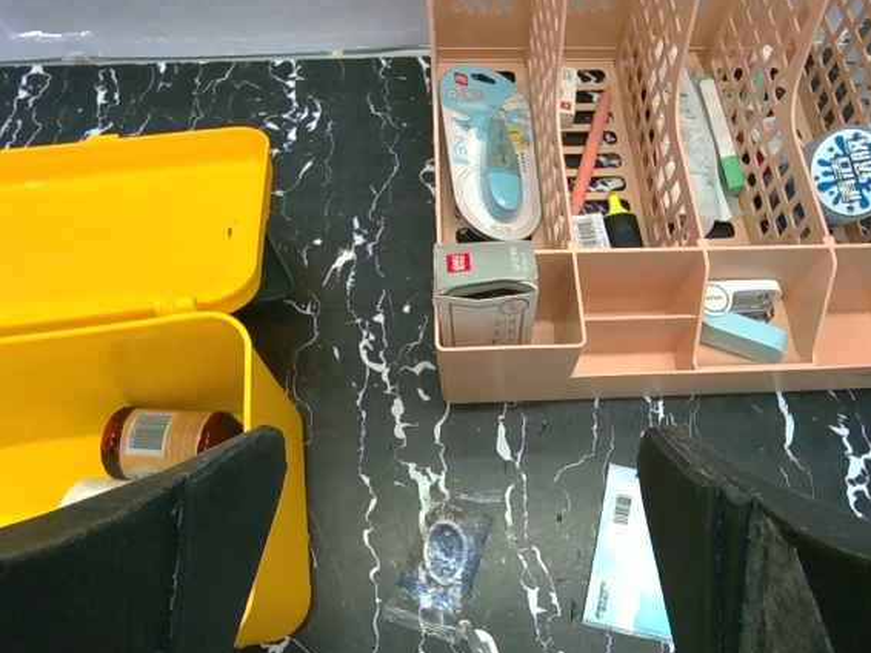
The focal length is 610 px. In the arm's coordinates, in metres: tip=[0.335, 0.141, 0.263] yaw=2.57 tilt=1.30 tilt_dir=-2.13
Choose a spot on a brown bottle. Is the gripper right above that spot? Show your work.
Brown bottle: pixel (145, 441)
Going straight down, the gripper lands at: (477, 558)
Gap right in the image: about -0.192 m
Gap up in the image: about 0.061 m
Image right, in the arm's axes = (cos(yaw), sin(yaw)) = (cos(2.57), sin(2.57)) = (-0.841, 0.541)
Image up, in the arm's axes = (-sin(yaw), cos(yaw)) = (-0.541, -0.841)
Move = gap right * image right + gap up * image up = -0.192 * (-0.841, 0.541) + 0.061 * (-0.541, -0.841) = (0.128, -0.155) m
Target = tip + move = (0.335, 0.141) + (0.128, -0.155) = (0.463, -0.014) m
Length of the move = sqrt(0.128^2 + (-0.155)^2) = 0.201 m
Lined up (within 0.02 m)? 0.201 >= 0.02, so no
